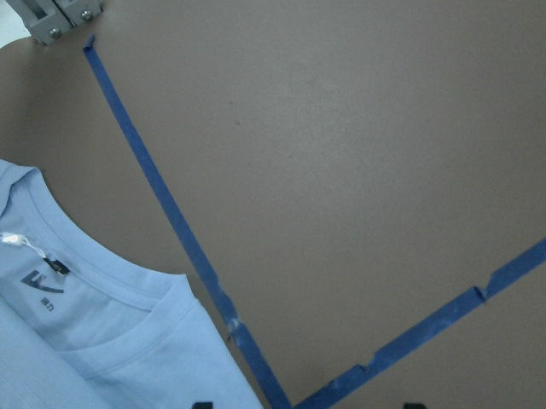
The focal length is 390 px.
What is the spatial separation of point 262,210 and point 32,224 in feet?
0.57

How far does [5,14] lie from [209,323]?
38.5cm

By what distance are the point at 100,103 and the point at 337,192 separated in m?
0.21

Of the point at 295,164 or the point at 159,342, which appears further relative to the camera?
the point at 295,164

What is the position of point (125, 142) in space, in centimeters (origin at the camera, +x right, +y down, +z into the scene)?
(-11.6, -4.7, 30.8)

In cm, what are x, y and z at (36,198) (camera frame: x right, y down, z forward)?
(-18.2, -0.4, 30.1)

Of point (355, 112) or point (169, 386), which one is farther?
point (355, 112)

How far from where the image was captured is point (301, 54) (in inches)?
12.31

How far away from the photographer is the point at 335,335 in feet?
0.74

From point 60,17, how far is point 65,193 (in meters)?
0.17

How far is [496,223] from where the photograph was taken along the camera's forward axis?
234 millimetres

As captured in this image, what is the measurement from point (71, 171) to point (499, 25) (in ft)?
1.12

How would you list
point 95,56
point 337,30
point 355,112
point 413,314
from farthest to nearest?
point 95,56 > point 337,30 > point 355,112 > point 413,314

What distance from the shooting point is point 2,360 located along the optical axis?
25.1 cm

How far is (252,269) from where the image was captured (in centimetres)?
24.9

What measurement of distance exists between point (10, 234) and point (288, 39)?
26.2 centimetres

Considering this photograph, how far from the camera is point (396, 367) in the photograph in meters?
0.21

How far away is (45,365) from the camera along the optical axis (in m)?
0.25

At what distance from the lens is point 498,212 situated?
0.24 meters

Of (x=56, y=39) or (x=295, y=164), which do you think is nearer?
(x=295, y=164)

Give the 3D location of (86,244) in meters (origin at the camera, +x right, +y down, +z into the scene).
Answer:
(-0.132, 0.029, 0.278)

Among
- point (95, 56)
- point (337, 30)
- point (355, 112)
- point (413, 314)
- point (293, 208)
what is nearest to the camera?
point (413, 314)

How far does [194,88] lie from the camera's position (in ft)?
1.04
